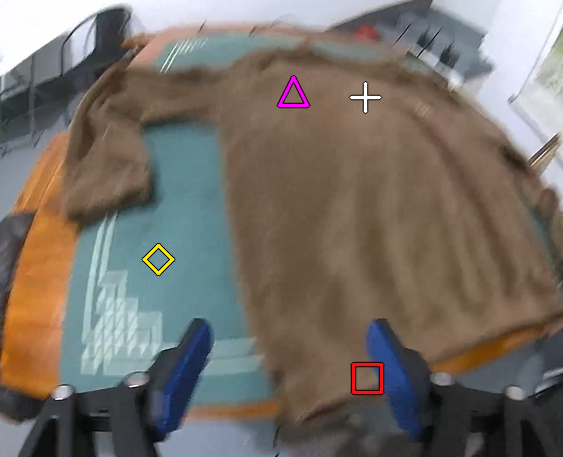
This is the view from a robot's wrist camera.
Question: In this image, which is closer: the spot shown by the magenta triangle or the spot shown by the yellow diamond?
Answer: spot shown by the yellow diamond

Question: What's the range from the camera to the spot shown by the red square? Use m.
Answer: 0.183

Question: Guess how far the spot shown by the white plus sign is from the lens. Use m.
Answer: 0.417

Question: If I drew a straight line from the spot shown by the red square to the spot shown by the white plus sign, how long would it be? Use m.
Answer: 0.413

